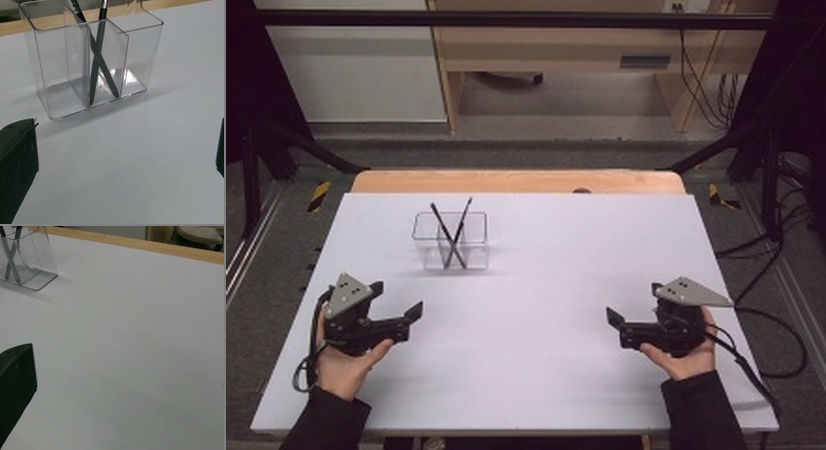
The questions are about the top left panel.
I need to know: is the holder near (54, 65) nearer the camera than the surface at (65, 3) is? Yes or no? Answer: yes
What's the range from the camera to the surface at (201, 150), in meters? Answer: 0.230 m
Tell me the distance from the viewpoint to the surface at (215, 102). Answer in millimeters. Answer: 283 mm
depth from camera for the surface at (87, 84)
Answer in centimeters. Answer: 22.9 cm
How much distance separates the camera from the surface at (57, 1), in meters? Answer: 0.221 m
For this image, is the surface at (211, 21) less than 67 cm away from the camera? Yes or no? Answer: yes
